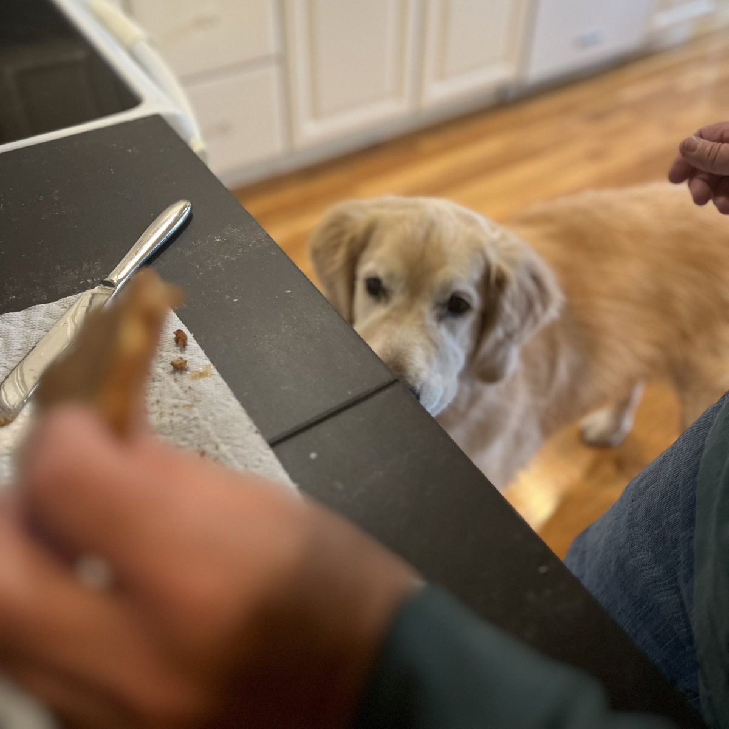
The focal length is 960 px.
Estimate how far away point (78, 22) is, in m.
0.883
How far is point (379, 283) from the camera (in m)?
0.939
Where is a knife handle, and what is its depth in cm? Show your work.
Pixel: (150, 242)
Edges: (109, 285), (189, 201)
Apparent span = √((189 - 109)² + (285 - 201)²) = 116 px
Actual span ≈ 8.0 cm
Distance from the camera = focal length · actual span / apparent span = 960 · 8.0 / 116 = 66.2 cm
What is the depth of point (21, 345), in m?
0.610
